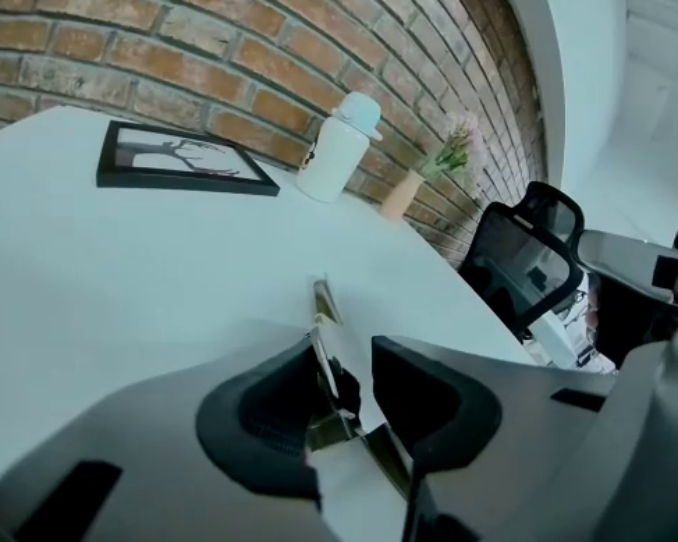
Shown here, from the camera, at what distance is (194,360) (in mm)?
94

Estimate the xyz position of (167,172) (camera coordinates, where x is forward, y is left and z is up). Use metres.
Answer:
(0.149, 0.160, 0.086)

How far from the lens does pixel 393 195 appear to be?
454 mm

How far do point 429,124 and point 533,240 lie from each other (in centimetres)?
50.5

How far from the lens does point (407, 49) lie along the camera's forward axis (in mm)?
255

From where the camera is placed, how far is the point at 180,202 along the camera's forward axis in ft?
0.502

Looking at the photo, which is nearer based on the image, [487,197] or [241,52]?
[241,52]

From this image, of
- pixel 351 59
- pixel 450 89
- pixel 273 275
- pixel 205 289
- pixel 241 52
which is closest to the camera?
pixel 205 289

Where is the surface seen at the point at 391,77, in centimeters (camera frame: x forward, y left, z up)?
(29.3, -10.3, 36.6)

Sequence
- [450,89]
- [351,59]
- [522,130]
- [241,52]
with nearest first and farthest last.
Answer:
[241,52], [351,59], [450,89], [522,130]

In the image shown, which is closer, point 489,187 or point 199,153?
point 199,153

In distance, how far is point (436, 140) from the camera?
0.448m

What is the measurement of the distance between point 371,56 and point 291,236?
35.4 centimetres

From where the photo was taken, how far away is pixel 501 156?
610 mm

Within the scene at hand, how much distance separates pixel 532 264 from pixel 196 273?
32.99 inches

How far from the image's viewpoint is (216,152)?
0.237m

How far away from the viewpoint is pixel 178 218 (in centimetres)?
14.2

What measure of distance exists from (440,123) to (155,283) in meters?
0.605

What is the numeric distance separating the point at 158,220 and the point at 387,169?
470mm

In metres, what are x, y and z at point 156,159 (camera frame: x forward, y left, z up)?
(0.155, 0.188, 0.106)

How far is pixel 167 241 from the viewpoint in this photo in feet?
0.405

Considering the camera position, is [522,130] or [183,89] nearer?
[183,89]

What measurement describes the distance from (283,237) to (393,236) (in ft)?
0.857
